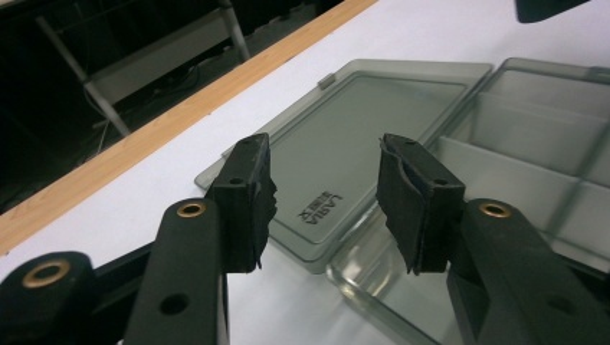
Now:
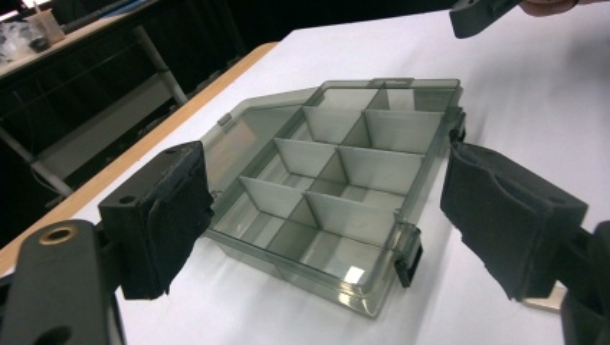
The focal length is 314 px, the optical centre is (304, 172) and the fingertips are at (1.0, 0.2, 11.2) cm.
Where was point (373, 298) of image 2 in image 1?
out of view
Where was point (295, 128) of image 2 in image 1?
[457, 122]
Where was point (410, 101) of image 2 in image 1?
out of view
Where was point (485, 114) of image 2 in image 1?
out of view
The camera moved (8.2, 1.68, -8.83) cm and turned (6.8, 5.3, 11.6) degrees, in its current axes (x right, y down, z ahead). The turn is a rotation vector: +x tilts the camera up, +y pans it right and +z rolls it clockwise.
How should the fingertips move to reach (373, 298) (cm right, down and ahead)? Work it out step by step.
Same point in image 1: out of view, so can't triangulate
Depth: about 15.9 cm
Right of the camera = (x - centre x) * depth / focal length = (373 - 304) * 15.9 / 314 = 3.5 cm
Down from the camera = (y - centre y) * depth / focal length = (298 - 172) * 15.9 / 314 = 6.4 cm
From the fingertips = (right, down, depth) - fingertips = (3.5, 6.4, 15.9) - (1.0, 0.2, 11.2) = (2.5, 6.2, 4.7) cm
Would closing now pinch that exact spot? no
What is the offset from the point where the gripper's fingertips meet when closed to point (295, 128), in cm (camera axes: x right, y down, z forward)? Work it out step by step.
Same point in image 1: (457, 122)
Lens distortion: small
Corrected for the turn = (457, 122) rotated by (-6.8, -5.3, -11.6) degrees = (412, 135)
Disparity in x = 412 - 295 = 117 px
Pixels from centre = 412 - 304 = 108 px
Depth = (focal length * move right - pixels from centre * move ahead) / disparity = (314 * 8.2 - 108 * (-8.83)) / 117 = (2574.8 - (-953.64)) / 117 = 3528.44 / 117 = 30.2 cm
Right of the camera = (x - centre x) * depth / focal length = (295 - 304) * 30.2 / 314 = -0.9 cm
Down from the camera = (y - centre y) * depth / focal length = (128 - 172) * 30.2 / 314 = -4.2 cm
From the fingertips = (right, down, depth) - fingertips = (-0.9, -4.2, 30.2) - (1.0, 0.2, 11.2) = (-1.9, -4.4, 19.0) cm
Would closing now pinch that exact spot? no
